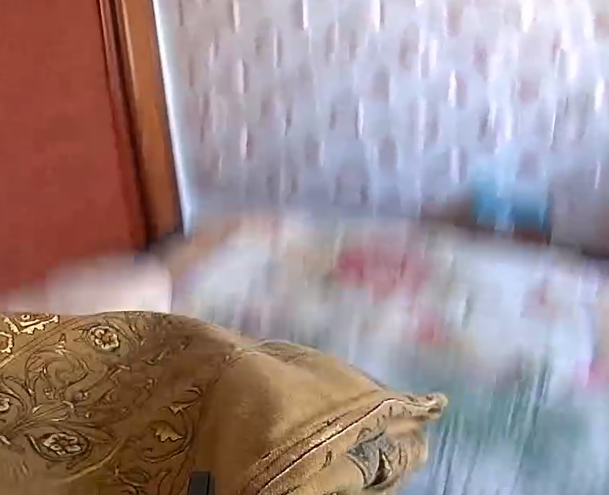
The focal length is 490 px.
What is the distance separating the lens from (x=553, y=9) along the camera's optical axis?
1.655 m

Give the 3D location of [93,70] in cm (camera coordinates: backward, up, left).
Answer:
(-121.2, 50.4, 53.0)

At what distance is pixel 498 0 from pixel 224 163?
57.69 inches

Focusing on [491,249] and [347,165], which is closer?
[491,249]

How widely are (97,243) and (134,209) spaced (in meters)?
0.180

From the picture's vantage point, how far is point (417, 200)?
2.135m

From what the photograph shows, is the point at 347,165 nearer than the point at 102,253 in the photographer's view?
No

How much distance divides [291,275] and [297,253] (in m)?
0.140

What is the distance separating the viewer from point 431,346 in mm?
931

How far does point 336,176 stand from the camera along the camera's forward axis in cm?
223.0

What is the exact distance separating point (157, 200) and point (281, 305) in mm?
645

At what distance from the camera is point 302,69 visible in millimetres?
2114

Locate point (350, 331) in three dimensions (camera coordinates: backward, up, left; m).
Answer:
(-0.980, -0.164, -0.091)

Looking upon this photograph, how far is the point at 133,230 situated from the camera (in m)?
1.412

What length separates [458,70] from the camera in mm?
1899

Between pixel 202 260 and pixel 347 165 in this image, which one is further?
pixel 347 165

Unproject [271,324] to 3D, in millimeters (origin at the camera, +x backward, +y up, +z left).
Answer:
(-1005, -156, 67)

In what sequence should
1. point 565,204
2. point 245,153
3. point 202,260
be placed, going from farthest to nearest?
point 245,153, point 565,204, point 202,260

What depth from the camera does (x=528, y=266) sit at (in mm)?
1337

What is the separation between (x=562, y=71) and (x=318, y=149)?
1.115 metres

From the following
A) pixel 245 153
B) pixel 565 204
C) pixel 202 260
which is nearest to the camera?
pixel 202 260

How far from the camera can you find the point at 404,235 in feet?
4.874

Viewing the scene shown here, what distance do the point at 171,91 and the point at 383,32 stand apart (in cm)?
104.8
